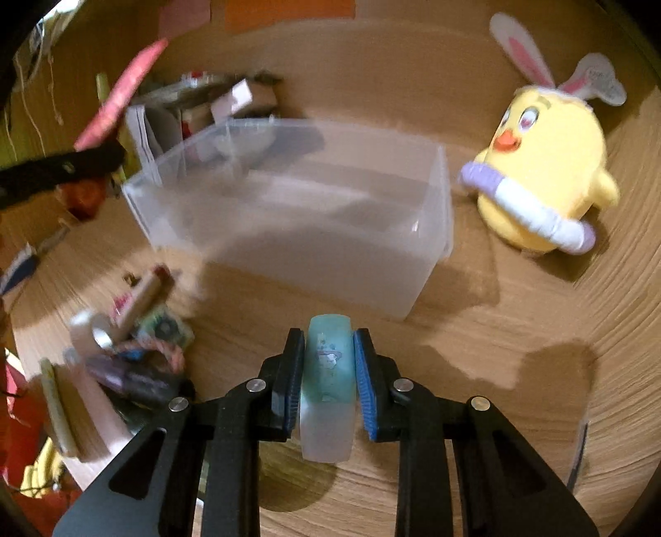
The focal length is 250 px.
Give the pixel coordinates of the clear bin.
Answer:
(289,207)

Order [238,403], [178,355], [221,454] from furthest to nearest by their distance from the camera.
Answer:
[178,355], [238,403], [221,454]

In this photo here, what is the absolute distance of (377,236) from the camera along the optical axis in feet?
0.397

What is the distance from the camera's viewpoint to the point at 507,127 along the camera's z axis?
6.56 inches

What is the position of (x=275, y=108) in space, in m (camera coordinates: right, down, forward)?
(-0.077, -0.254, 0.325)

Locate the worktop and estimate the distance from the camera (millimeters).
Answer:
(517, 331), 159 millimeters

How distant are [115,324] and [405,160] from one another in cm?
30.3

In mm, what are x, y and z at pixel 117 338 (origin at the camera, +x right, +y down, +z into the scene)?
(-156, 48, 139)

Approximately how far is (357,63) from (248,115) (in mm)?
169

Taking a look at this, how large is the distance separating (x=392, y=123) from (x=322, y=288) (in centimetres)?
26.1

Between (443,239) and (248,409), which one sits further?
(443,239)

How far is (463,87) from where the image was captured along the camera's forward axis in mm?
217

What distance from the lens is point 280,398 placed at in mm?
76

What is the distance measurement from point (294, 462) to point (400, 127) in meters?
0.373

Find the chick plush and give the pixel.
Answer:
[541, 174]

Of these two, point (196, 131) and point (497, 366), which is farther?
point (196, 131)

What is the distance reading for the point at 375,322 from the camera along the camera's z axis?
0.562ft

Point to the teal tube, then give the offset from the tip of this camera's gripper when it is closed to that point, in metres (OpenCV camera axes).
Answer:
[329,372], offset (0.000, 0.006, -0.023)

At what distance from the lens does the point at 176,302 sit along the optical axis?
0.597ft

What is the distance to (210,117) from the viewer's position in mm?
299

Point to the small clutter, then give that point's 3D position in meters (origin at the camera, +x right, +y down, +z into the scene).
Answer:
[132,331], at (-0.149, 0.044, 0.153)

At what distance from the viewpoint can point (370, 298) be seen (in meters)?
0.166
